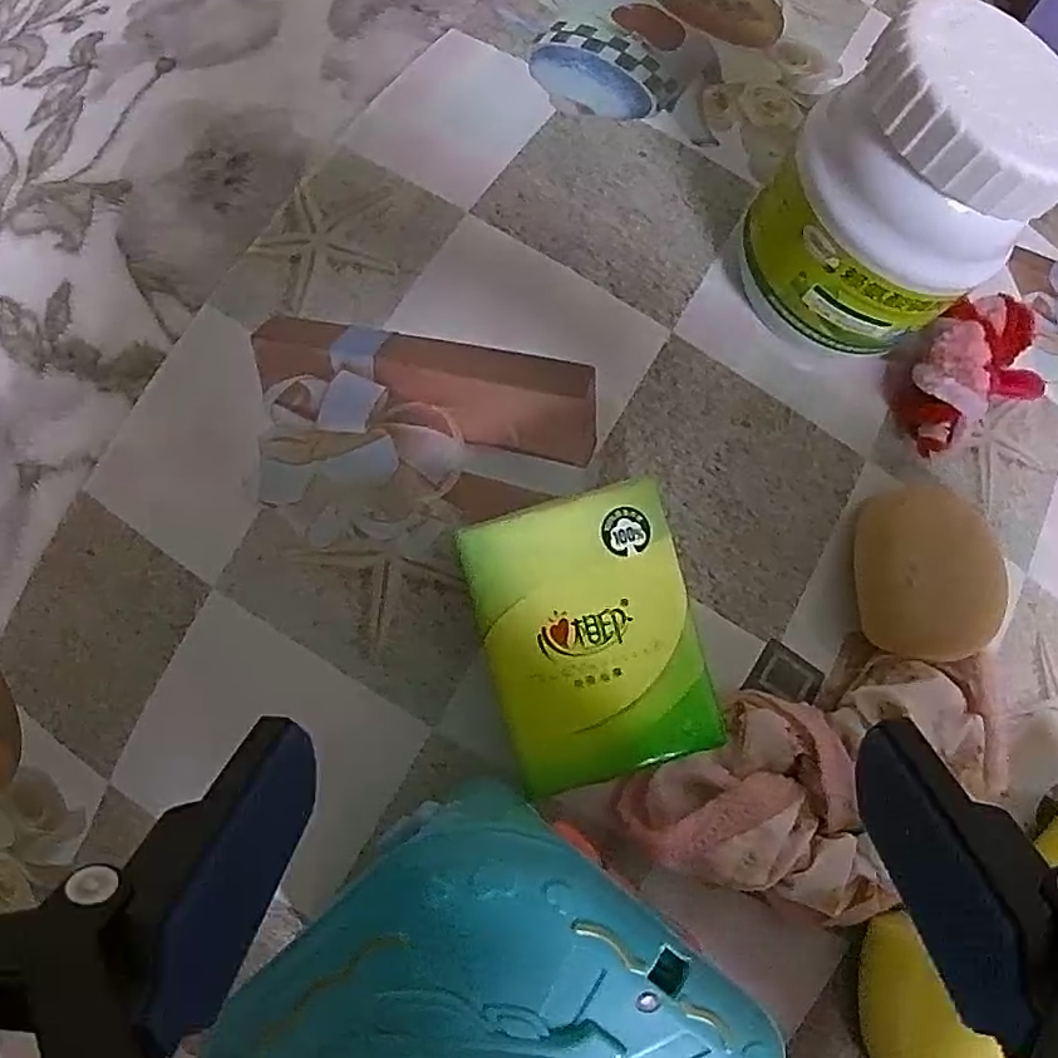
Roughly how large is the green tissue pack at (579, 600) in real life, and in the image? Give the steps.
True size ~ 6.1 cm
Endpoints: (551, 501), (629, 771)
Size in pixels = sqrt((629 - 551)**2 + (771 - 501)**2) = 281 px
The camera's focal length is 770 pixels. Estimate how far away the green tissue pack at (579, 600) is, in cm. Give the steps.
Distance = focal length * true size / size in pixels = 770 * 6.1 / 281 = 16.7 cm
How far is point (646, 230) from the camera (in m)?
0.209
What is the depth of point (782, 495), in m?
0.201
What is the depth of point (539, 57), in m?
0.215
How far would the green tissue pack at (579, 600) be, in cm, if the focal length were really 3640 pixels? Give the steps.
Distance = focal length * true size / size in pixels = 3640 * 6.1 / 281 = 79.0 cm
